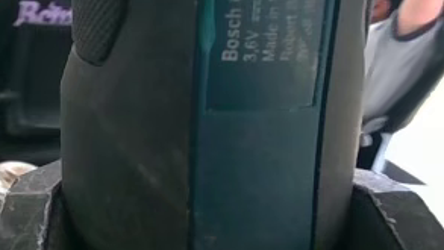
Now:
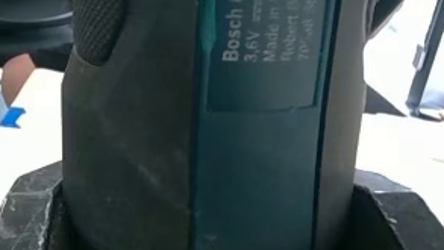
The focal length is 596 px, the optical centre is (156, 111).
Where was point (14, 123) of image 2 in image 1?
hidden
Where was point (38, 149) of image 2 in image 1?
hidden
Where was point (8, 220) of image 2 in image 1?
on the gripper
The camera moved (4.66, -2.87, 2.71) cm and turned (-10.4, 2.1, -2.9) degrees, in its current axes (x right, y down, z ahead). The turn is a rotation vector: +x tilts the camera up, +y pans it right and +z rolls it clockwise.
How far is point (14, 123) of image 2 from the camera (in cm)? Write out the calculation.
Same point in image 1: hidden, so can't triangulate
Estimated depth ~ 57.8 cm
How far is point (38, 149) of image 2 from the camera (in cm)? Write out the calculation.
Same point in image 1: hidden, so can't triangulate
Estimated depth ~ 53.8 cm
